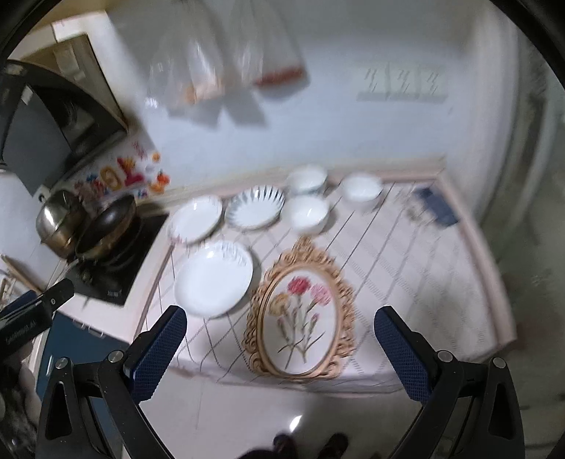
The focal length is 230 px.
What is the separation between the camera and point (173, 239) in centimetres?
68.3

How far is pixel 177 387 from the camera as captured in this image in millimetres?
999

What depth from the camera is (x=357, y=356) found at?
13.04 inches

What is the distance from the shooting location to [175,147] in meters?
0.666

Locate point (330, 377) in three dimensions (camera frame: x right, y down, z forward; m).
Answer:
(0.083, 0.251, 0.318)

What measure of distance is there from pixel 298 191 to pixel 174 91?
1.437ft

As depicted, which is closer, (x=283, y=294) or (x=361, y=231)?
(x=283, y=294)

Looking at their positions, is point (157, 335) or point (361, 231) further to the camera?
point (361, 231)

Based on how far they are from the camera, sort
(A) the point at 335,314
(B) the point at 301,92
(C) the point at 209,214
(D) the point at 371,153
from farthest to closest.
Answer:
(C) the point at 209,214 → (D) the point at 371,153 → (B) the point at 301,92 → (A) the point at 335,314

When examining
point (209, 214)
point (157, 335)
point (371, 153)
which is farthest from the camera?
point (209, 214)

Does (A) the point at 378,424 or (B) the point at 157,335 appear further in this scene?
(A) the point at 378,424

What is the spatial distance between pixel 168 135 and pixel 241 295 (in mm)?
563

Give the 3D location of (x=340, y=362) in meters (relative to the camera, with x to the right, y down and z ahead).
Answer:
(0.102, 0.229, 0.331)

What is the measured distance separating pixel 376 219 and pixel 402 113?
0.320 metres

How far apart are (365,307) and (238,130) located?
576 millimetres

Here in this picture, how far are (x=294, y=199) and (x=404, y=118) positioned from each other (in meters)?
0.404

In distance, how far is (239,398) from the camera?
0.929 m

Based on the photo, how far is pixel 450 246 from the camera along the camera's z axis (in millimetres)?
424

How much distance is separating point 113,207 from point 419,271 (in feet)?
3.454

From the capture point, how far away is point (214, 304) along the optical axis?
47.7 cm

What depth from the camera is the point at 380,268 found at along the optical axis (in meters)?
0.442

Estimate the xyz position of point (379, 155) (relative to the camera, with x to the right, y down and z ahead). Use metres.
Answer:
(0.298, -0.231, 0.629)

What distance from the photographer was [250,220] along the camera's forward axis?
651 mm
